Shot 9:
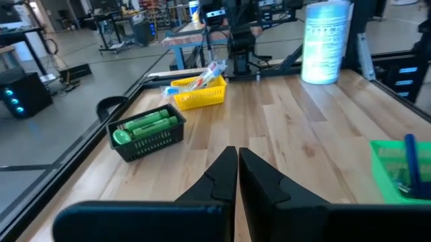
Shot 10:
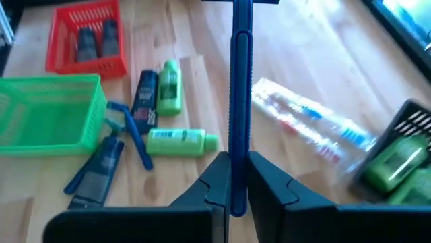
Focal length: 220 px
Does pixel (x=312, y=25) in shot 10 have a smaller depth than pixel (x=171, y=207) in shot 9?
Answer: no
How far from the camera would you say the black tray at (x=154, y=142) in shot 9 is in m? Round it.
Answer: about 0.45 m
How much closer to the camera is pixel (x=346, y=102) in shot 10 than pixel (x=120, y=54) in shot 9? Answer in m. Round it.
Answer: 4.91 m
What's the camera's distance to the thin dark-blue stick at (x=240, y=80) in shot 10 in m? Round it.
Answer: about 0.10 m
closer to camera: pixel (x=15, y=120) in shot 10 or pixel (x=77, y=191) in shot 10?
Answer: pixel (x=77, y=191) in shot 10
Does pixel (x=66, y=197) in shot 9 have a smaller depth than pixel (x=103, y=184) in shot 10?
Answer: no
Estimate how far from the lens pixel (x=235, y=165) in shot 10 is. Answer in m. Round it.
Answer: about 0.10 m
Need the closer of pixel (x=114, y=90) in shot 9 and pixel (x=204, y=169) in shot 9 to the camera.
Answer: pixel (x=204, y=169) in shot 9
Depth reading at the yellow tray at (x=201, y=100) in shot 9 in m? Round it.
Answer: about 0.61 m
